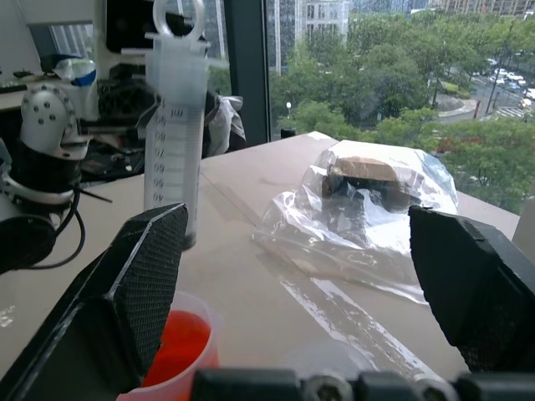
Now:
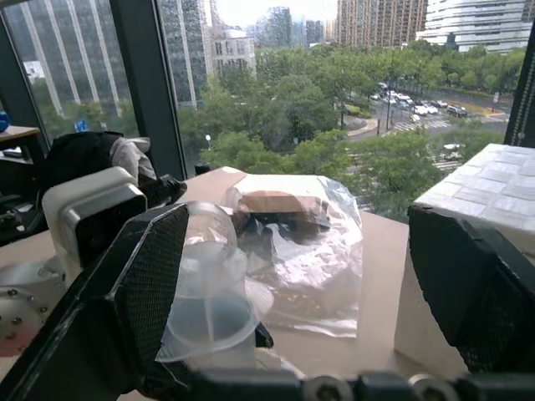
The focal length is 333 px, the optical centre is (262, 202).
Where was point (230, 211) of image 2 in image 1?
[324, 172]
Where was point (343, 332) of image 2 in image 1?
hidden
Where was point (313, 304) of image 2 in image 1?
[399, 270]
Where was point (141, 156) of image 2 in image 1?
[234, 114]
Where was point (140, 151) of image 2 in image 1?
[233, 109]
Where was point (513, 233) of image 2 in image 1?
out of view
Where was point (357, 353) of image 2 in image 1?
hidden
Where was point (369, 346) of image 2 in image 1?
hidden
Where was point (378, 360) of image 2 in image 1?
hidden
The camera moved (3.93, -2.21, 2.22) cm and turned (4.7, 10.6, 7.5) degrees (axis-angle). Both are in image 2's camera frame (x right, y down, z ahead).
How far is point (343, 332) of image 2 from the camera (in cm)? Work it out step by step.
Match in image 1: hidden, so can't triangulate
Depth: about 34.0 cm
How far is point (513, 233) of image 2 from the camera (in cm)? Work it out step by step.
Match in image 1: out of view, so can't triangulate
Depth: about 22.4 cm
